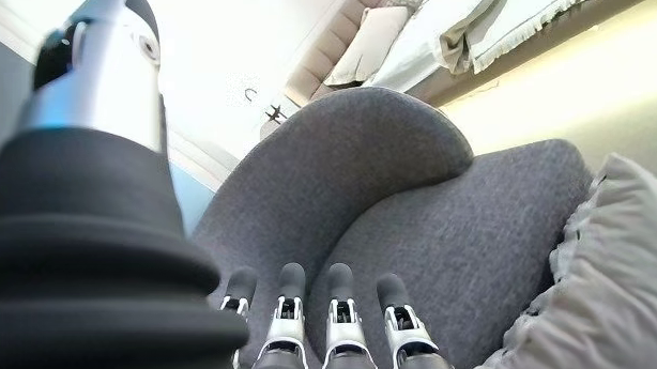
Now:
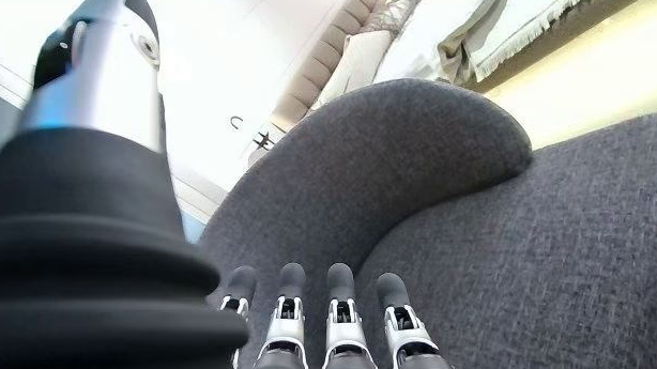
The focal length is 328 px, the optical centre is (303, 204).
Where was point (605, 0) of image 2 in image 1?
[594, 8]
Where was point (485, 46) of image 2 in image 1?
[484, 40]
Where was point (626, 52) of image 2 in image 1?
[611, 58]
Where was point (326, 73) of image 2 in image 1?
[342, 47]
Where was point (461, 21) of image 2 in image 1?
[463, 15]
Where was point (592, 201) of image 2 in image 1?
[489, 204]
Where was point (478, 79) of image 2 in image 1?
[476, 71]
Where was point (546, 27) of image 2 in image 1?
[539, 28]
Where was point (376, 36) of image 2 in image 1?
[392, 13]
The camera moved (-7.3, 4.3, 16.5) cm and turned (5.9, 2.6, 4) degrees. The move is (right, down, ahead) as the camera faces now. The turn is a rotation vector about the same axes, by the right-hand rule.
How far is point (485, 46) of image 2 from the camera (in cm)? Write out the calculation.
Match in image 1: (484, 40)
Lens distortion: small
With the camera's turn undone = (484, 40) rotated by (-5.9, -2.6, -4) degrees = (448, 73)
Disparity in x = 448 - 485 = -37 px
Pixels from centre = 448 - 303 = 145 px
Depth = (focal length * move right - pixels from centre * move ahead) / disparity = (328 * (-7.3) - 145 * 16.5) / (-37) = (-2394.4 - 2392.5) / (-37) = -4786.9 / (-37) = 129.4 cm
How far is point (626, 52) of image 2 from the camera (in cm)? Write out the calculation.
Match in image 1: (611, 58)
Lens distortion: small
With the camera's turn undone = (611, 58) rotated by (-5.9, -2.6, -4) degrees = (564, 83)
Disparity in x = 564 - 626 = -62 px
Pixels from centre = 564 - 303 = 261 px
Depth = (focal length * move right - pixels from centre * move ahead) / disparity = (328 * (-7.3) - 261 * 16.5) / (-62) = (-2394.4 - 4306.5) / (-62) = -6700.9 / (-62) = 108.1 cm
